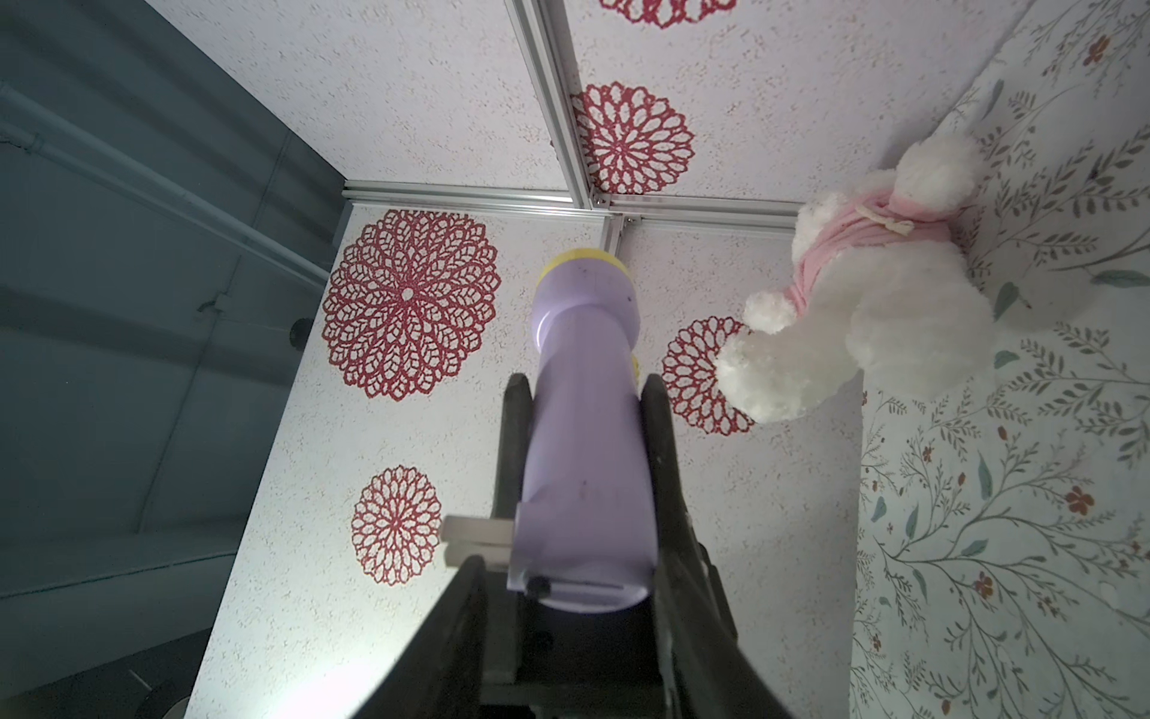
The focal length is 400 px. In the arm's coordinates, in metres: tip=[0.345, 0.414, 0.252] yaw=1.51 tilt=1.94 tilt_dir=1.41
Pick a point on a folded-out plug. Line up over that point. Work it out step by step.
Folded-out plug: pixel (475, 540)
Going straight down, the gripper lands at: (585, 586)
Gap right in the picture ≈ -0.005 m
Gap up in the picture ≈ -0.007 m (as if seen from straight overhead; perspective puts the point's pixel above the landing spot)
Picture right, in the arm's axes = (cos(yaw), sin(yaw)) = (cos(1.51), sin(1.51)) = (0.061, 0.998)
Picture up, in the arm's axes = (-sin(yaw), cos(yaw)) = (-0.998, 0.061)
Move = gap right × picture right + gap up × picture up = -0.005 × (0.061, 0.998) + (-0.007) × (-0.998, 0.061) = (0.007, -0.005) m
Target = tip + move = (0.345, 0.414) + (0.007, -0.005) = (0.352, 0.409) m
Length of the move = √(0.007² + (-0.005)²) = 0.009 m
Lined up before moving (within 0.02 m)? 0.009 < 0.02, so yes
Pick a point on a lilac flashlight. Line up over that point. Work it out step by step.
Lilac flashlight: pixel (584, 474)
Going straight down, the gripper lands at: (585, 586)
Gap right in the picture ≈ 0.006 m
Gap up in the picture ≈ -0.024 m (as if seen from straight overhead; perspective puts the point's pixel above the landing spot)
Picture right, in the arm's axes = (cos(yaw), sin(yaw)) = (cos(1.51), sin(1.51)) = (0.061, 0.998)
Picture up, in the arm's axes = (-sin(yaw), cos(yaw)) = (-0.998, 0.061)
Move = gap right × picture right + gap up × picture up = 0.006 × (0.061, 0.998) + (-0.024) × (-0.998, 0.061) = (0.024, 0.005) m
Target = tip + move = (0.345, 0.414) + (0.024, 0.005) = (0.369, 0.419) m
Length of the move = √(0.024² + 0.005²) = 0.025 m
Lined up before moving (within 0.02 m)? 0.025 ≥ 0.02, so no
